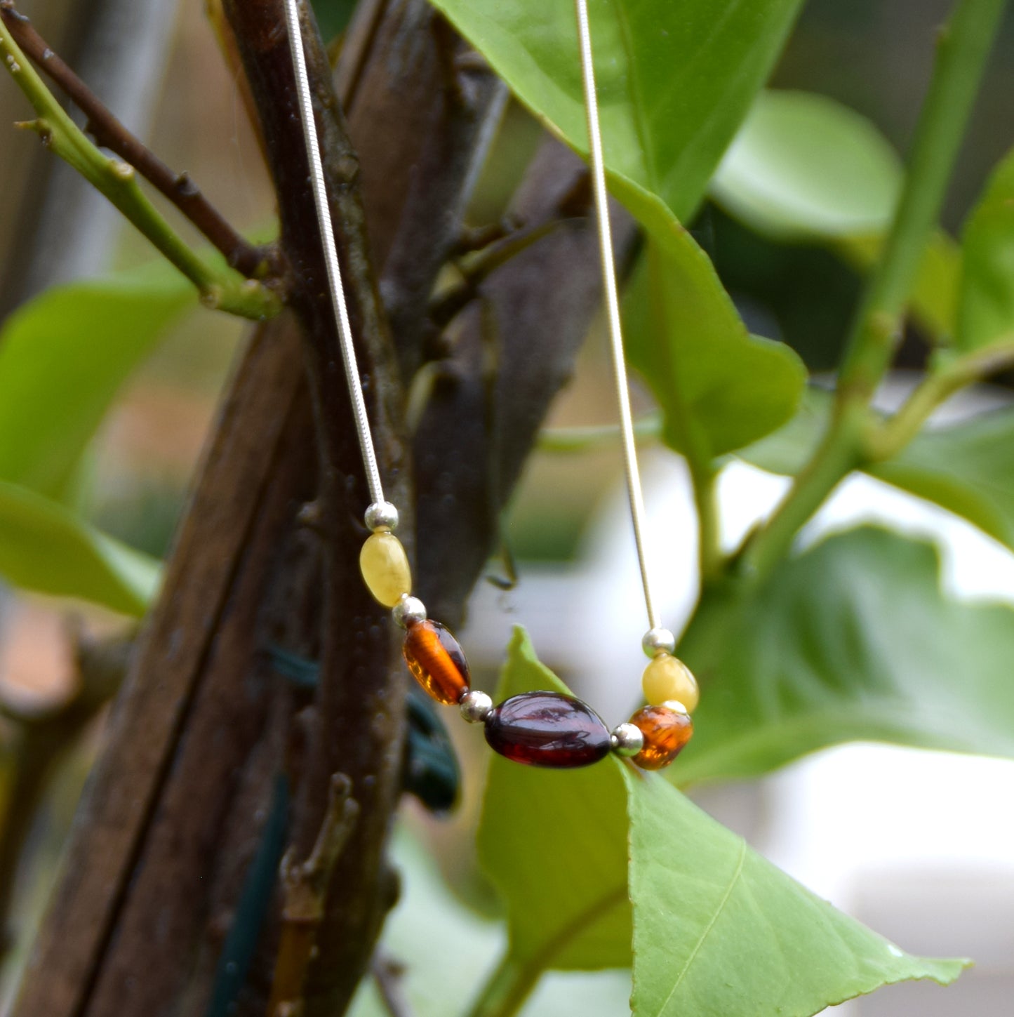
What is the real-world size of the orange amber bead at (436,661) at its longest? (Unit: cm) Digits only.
1.0
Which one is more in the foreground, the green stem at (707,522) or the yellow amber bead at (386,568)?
yellow amber bead
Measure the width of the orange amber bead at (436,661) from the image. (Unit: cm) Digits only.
0.6
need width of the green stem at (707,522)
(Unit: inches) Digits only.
0.1
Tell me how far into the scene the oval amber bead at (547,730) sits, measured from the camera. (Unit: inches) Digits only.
7.3
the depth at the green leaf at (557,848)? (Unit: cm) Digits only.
21.3
